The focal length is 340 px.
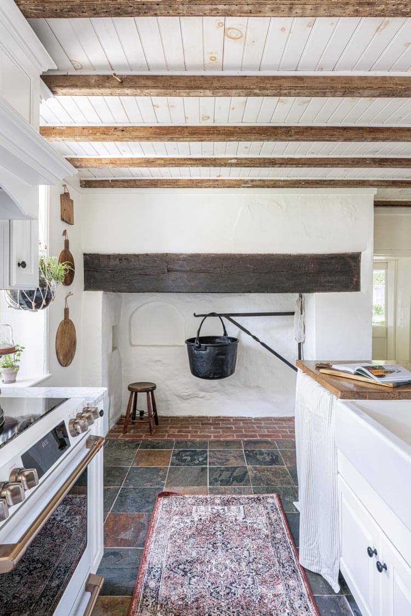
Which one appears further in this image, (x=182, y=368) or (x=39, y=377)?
(x=182, y=368)

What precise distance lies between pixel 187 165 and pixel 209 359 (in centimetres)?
173

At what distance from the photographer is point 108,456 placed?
2.98 m

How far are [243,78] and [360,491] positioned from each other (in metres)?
1.88

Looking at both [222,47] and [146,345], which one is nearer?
[222,47]

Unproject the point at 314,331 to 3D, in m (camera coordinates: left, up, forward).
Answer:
(-1.06, -0.23, 3.29)

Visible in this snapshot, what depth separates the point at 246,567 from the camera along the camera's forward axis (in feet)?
5.78

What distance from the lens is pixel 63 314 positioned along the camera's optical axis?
281cm

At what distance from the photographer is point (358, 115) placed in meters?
2.03

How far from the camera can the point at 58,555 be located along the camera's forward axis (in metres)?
1.12

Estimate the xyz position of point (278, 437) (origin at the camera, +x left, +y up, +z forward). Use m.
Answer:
(-0.73, -1.30, 3.40)

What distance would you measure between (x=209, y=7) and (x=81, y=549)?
6.83ft

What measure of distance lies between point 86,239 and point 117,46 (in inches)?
76.0

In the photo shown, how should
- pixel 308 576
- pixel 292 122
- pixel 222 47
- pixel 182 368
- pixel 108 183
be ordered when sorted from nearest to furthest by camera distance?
pixel 222 47, pixel 308 576, pixel 292 122, pixel 108 183, pixel 182 368

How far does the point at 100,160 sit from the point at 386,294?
361 cm

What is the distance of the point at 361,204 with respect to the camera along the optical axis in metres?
3.18

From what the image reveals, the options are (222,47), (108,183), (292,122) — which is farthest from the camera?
(108,183)

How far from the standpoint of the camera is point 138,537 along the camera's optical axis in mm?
1994

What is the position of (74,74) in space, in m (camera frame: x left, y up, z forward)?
(0.63, 1.13, 1.63)

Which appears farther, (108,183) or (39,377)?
(108,183)

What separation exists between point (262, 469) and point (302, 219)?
2.21 meters

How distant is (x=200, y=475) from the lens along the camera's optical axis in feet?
8.79

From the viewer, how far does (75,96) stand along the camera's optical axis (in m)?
1.75
